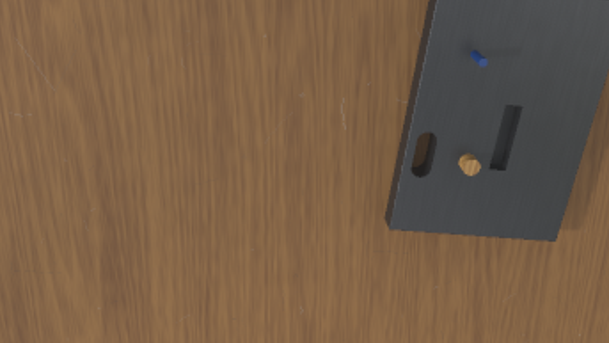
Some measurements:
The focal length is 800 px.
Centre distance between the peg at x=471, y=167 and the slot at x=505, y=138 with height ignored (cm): 2.6
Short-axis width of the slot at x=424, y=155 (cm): 1.2
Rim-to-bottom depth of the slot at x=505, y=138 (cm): 0.9
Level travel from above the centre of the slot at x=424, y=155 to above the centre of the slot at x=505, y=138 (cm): 4.9
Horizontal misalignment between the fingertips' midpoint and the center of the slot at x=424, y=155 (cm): 13.0
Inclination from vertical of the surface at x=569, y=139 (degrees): 90
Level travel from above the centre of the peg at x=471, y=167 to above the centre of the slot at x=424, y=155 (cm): 2.7
